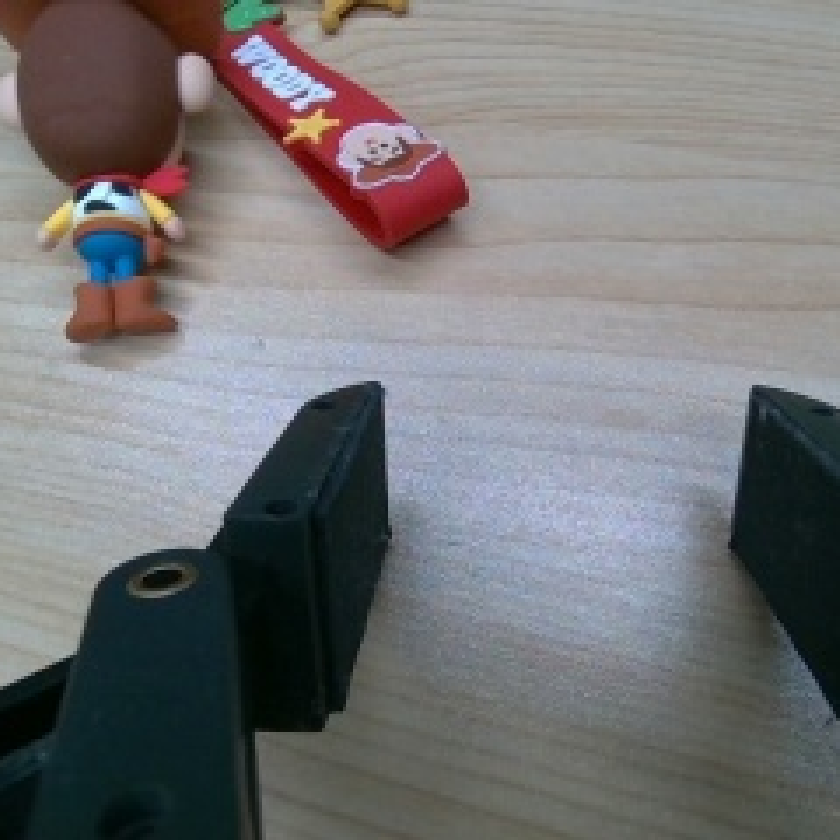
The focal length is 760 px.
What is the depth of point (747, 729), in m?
0.097
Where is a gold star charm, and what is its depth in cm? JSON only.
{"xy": [316, 124], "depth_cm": 13.6}
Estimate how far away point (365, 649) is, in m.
0.101
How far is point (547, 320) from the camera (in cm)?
12.8
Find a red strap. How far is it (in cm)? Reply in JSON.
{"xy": [383, 169], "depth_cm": 12.6}
